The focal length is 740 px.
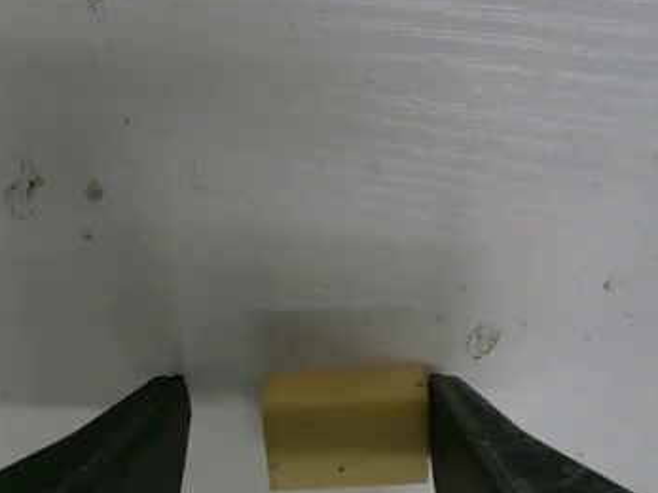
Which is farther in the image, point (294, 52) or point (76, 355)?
point (76, 355)

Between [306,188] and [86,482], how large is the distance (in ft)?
0.21

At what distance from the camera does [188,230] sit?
135 mm

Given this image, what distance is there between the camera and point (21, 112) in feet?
0.41

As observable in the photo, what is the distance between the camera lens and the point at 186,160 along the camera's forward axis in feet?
0.43

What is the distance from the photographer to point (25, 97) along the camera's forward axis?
4.92 inches

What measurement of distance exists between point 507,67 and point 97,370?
0.314 ft

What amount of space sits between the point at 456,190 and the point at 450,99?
0.02 meters

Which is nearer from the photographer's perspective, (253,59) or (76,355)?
(253,59)

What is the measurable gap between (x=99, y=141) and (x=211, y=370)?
0.05 meters

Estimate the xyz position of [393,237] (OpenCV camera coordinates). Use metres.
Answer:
(0.012, -0.001, 0.137)

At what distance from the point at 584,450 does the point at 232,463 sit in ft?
0.25

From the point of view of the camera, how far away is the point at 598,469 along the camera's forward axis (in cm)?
16.1

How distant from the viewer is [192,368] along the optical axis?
147 mm

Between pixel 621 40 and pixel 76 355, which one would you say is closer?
pixel 621 40

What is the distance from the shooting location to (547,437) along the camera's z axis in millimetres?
157

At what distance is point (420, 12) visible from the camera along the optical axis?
0.12m

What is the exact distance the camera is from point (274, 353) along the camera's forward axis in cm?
14.6

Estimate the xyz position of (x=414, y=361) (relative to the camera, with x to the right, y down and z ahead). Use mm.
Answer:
(17, 23, 148)

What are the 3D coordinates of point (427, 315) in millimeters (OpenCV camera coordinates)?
(19, 14, 144)

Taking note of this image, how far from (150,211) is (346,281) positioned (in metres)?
0.04
